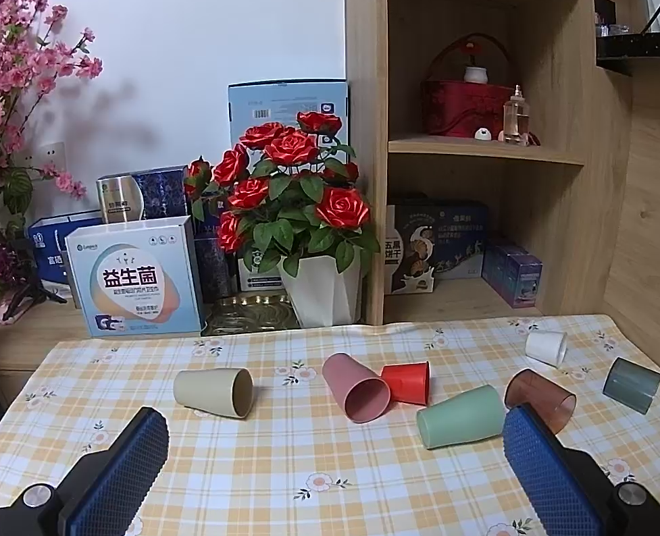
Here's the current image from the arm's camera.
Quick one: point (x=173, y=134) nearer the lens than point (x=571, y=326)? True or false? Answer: false
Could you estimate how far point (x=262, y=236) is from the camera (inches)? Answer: 24.6 inches
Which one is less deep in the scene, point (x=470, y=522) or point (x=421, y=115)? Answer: point (x=470, y=522)
